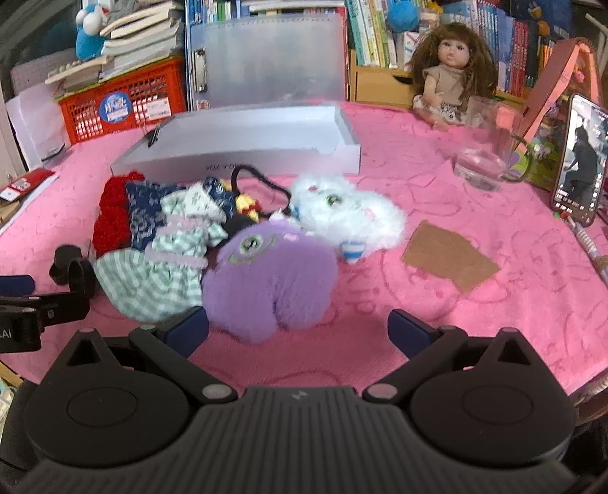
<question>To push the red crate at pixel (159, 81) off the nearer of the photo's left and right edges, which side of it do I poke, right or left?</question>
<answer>right</answer>
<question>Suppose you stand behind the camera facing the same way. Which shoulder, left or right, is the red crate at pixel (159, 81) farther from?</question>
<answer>right</answer>
